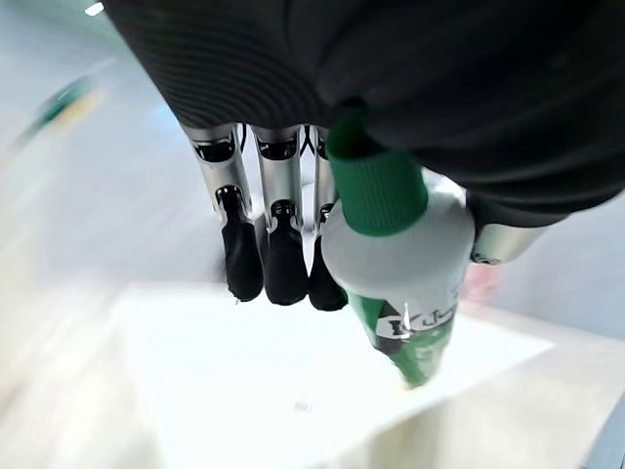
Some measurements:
Q: please estimate depth for pixel [351, 239]
In centimetres, please. Spell it out.
A: Nine centimetres.
Q: Which of these is closer to the viewer: pixel [506, 215] or pixel [212, 132]?
A: Pixel [506, 215].
Q: Camera distance of pixel [520, 199] in centimetres? Spell it out.
A: Seven centimetres.
Q: Depth to pixel [317, 77], please. In centimetres, please. Spell it out.
A: Six centimetres.
Q: the depth at pixel [389, 300] in centimetres? Spell it out.
A: Nine centimetres.
